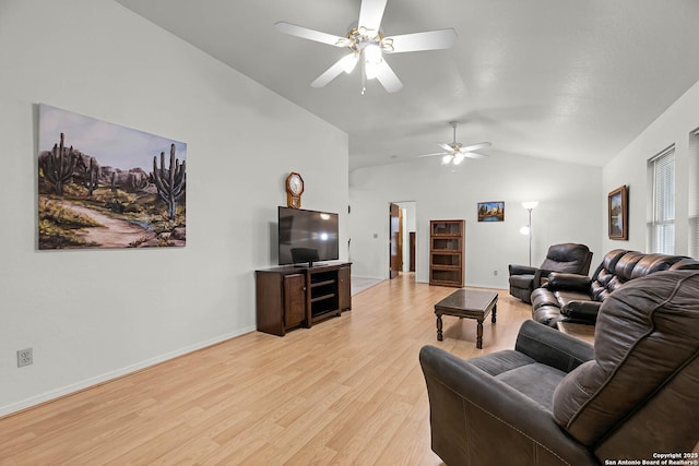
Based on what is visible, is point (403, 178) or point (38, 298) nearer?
point (38, 298)

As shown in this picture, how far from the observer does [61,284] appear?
2203mm

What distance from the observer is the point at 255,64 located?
3.32 m

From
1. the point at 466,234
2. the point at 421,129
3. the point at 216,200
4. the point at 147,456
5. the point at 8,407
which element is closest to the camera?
the point at 147,456

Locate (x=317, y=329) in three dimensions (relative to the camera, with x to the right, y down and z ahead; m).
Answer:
(-0.39, 1.18, 3.75)

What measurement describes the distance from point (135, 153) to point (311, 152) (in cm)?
242

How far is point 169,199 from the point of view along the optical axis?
9.34 feet

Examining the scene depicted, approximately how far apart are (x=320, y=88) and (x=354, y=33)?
1.72 metres

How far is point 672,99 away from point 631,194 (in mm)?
1737

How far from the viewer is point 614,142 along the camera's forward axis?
4.39 meters

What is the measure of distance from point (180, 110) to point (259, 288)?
2.06 metres

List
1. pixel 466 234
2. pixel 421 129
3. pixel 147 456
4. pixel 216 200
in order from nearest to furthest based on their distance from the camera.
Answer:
pixel 147 456 → pixel 216 200 → pixel 421 129 → pixel 466 234

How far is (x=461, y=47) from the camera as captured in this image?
2660 mm

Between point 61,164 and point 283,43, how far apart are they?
6.76 ft

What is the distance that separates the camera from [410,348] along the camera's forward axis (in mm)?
3102

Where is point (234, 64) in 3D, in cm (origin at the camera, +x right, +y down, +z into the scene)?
(-125, -183, 334)

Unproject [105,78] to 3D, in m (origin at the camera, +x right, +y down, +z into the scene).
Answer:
(-1.92, -1.22, 2.42)

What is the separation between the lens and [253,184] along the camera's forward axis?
369 cm

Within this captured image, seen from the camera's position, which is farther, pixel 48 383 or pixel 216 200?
pixel 216 200

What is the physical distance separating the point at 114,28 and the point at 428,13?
2496 mm

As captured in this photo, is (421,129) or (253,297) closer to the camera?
(253,297)

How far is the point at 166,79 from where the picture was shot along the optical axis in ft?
9.27

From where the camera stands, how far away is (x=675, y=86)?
2689 mm
